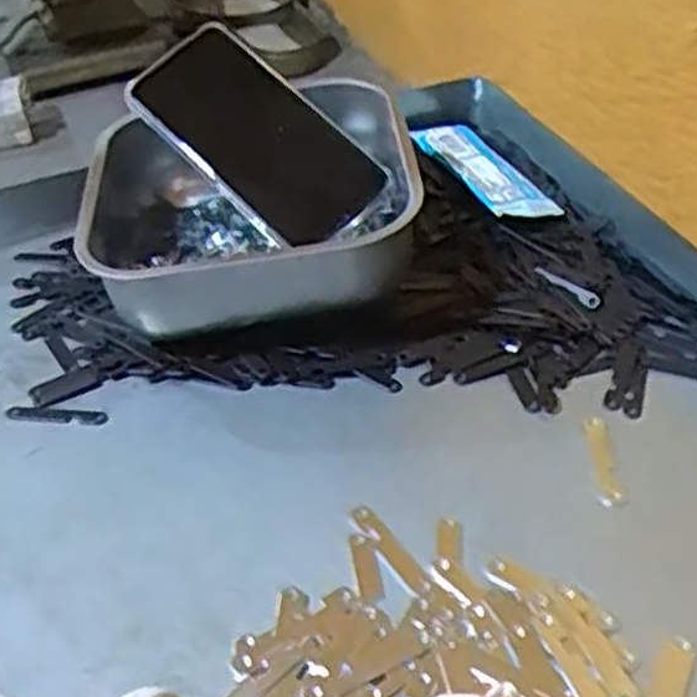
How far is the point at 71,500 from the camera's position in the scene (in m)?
0.446

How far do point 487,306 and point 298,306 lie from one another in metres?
0.103

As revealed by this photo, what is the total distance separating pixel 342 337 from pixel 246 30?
2.342 m

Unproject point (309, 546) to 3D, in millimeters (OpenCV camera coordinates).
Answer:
(-16, 83, 414)

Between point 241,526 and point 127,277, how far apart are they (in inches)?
5.28

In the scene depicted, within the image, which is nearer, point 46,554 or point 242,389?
point 46,554

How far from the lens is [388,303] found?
521mm

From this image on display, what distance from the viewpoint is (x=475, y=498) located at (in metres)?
0.433

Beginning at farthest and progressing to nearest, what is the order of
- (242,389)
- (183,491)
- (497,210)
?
1. (497,210)
2. (242,389)
3. (183,491)

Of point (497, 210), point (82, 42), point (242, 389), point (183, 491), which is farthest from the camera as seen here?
point (82, 42)

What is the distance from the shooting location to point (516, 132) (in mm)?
657

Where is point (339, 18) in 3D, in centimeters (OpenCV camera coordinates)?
(-2.2, -85.1, 249.7)

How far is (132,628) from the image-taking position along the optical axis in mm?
396

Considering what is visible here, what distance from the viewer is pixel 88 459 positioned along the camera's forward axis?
1.531 feet

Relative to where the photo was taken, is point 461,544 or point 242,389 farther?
point 242,389

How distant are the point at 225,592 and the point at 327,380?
13.1 centimetres

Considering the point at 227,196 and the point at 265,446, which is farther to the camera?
the point at 227,196

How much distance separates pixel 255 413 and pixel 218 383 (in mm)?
31

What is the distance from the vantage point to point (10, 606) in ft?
1.318

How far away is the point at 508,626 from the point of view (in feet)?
1.248

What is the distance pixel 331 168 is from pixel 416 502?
0.753 feet

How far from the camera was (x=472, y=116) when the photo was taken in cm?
67.5

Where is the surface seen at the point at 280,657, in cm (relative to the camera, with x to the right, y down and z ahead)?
(-2.6, 11.6, 37.0)
